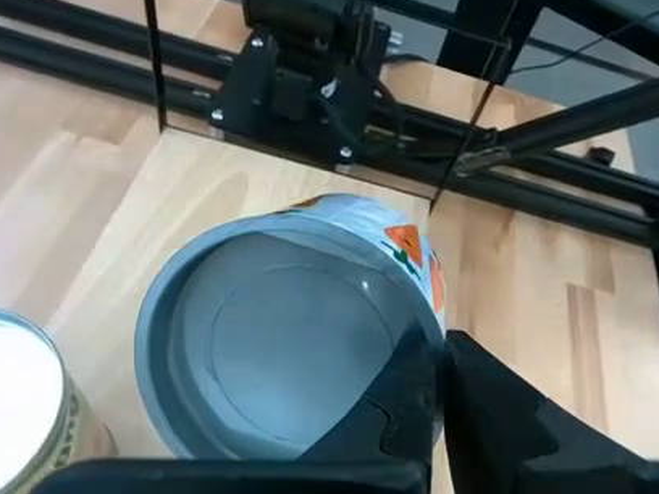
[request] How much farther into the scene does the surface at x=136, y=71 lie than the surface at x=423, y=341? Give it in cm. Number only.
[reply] 36.0
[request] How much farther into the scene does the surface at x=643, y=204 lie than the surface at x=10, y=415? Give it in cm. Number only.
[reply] 30.4
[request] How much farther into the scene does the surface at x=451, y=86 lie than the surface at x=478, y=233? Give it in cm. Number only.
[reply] 11.5
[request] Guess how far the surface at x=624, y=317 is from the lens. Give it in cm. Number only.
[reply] 41.1
